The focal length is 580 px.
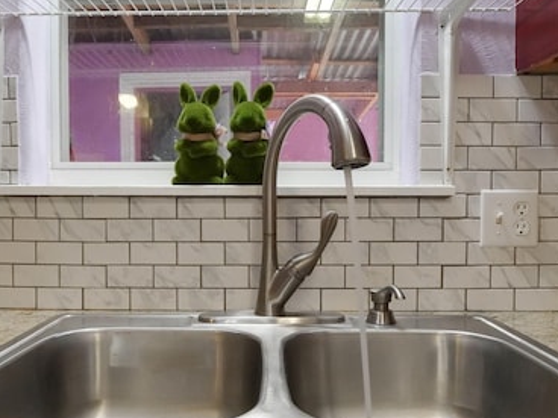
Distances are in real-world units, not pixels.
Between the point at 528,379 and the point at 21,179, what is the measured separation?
0.97 metres

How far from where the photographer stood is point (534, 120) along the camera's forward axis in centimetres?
112

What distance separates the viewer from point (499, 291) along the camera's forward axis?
1.12 m

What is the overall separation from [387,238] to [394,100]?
33cm

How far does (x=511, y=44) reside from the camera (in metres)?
1.13

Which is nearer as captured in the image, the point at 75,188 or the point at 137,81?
the point at 75,188

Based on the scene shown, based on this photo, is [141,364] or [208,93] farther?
[208,93]

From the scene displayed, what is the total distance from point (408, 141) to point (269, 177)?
34cm

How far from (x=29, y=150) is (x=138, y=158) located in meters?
0.23

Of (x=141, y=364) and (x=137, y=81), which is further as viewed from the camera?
(x=137, y=81)

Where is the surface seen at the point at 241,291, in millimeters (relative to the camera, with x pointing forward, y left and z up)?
(1103, 72, -159)

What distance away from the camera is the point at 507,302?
1.12 meters

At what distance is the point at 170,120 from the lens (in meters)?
1.28

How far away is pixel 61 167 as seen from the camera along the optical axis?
49.5 inches

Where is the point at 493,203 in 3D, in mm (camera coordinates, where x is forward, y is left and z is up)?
(1111, -404, 9)

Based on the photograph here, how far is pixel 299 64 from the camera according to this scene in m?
1.30

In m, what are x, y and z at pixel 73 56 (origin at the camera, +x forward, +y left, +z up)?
(1.29, 0.46, 0.34)

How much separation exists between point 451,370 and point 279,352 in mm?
305

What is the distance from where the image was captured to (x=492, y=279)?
1118 mm

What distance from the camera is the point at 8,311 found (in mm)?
1096

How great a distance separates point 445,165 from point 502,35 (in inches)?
10.6
